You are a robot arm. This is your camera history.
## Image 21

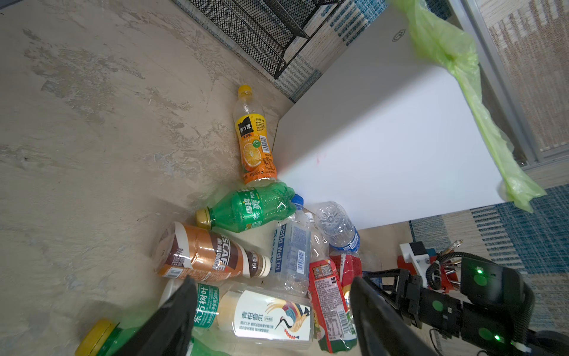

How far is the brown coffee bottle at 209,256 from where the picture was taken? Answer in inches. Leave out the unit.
9.4
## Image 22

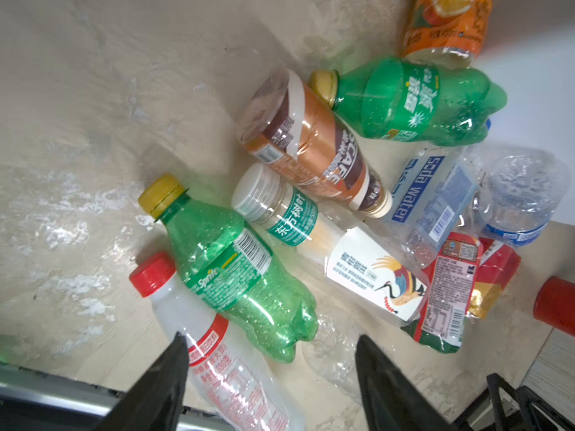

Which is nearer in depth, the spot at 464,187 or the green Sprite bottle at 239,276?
green Sprite bottle at 239,276
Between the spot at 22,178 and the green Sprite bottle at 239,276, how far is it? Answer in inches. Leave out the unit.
6.0
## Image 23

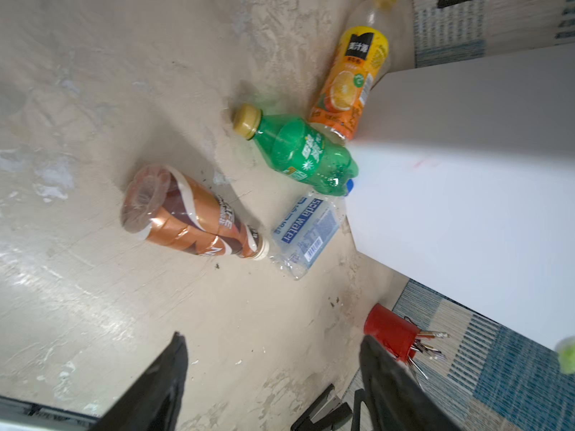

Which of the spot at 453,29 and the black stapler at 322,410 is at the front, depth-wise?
spot at 453,29
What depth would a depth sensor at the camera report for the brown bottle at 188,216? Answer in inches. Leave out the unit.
7.2
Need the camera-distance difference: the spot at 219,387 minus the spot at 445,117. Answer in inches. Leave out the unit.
2.8
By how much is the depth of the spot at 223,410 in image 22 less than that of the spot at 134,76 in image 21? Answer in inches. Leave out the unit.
5.7
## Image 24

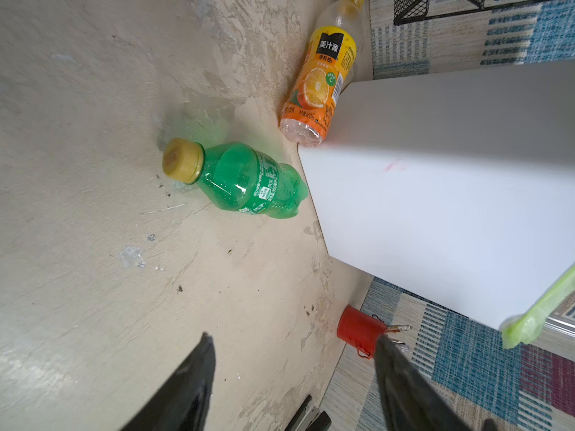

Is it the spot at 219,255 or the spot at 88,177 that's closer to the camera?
spot at 88,177
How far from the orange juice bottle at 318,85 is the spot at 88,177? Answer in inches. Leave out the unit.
9.2
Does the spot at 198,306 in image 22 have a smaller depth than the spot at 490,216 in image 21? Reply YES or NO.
YES
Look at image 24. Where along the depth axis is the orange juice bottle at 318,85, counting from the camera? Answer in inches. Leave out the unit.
10.8
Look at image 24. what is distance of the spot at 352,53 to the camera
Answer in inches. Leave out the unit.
11.6
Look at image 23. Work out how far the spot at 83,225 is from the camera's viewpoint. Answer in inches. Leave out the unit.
7.4
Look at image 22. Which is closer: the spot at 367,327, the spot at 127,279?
spot at 127,279
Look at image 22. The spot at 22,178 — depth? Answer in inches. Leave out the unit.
5.7
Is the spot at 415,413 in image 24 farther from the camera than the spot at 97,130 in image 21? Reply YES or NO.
NO
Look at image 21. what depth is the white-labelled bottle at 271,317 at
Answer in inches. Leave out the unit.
9.9
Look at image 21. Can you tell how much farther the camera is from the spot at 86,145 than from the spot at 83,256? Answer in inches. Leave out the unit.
1.5
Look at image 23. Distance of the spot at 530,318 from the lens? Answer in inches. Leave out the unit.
12.5
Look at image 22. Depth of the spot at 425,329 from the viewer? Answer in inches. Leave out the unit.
11.0
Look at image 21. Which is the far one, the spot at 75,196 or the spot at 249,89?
spot at 249,89
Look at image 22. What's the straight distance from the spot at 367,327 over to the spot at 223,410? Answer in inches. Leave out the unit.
7.9
